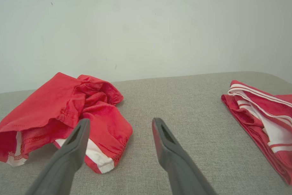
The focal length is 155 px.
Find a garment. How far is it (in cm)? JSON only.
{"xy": [62, 116], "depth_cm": 20.3}
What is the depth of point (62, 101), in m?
0.235
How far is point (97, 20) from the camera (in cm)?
52.6
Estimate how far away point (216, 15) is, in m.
0.481
